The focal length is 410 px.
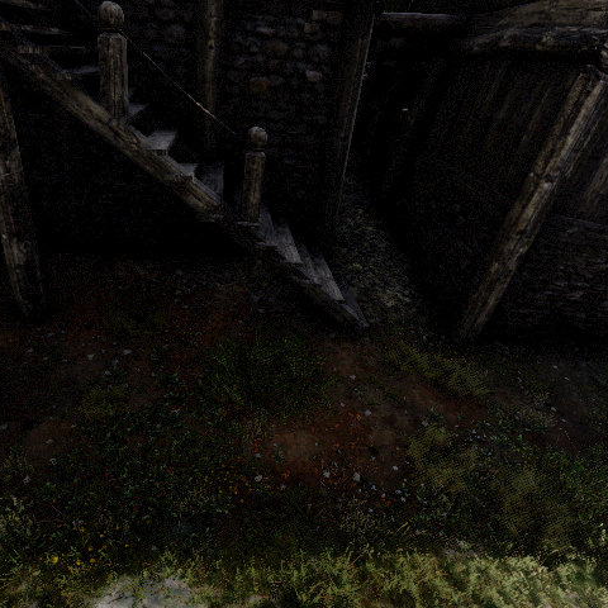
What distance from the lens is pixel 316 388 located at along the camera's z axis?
6106 millimetres

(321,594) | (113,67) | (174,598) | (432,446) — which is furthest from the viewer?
(432,446)

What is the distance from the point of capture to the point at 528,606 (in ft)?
13.3

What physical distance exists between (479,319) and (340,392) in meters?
3.17

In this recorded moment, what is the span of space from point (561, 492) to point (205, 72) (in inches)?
326

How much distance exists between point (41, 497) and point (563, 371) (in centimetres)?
871

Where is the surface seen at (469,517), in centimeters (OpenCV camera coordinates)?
(195, 256, 487)

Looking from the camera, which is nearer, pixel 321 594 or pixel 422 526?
pixel 321 594

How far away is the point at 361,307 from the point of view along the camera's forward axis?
8.39m

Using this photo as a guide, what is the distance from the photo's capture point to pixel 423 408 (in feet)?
21.5

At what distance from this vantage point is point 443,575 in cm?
414

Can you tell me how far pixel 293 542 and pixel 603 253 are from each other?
7.49 meters

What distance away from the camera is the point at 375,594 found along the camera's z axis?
12.9ft

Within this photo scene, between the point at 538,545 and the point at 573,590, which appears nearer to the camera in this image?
the point at 573,590

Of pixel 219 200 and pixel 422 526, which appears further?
pixel 219 200

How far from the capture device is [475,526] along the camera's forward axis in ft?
16.2

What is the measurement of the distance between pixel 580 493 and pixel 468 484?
1.41 m

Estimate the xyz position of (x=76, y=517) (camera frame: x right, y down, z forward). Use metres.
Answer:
(-2.35, 2.20, 3.89)

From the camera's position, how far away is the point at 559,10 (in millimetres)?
7103

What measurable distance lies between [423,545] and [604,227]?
20.8 ft

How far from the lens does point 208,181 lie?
7001 millimetres

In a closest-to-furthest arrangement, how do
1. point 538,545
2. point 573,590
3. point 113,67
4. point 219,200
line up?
point 573,590, point 538,545, point 113,67, point 219,200

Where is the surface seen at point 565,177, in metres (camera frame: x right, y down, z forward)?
(4.02, -1.93, 6.73)
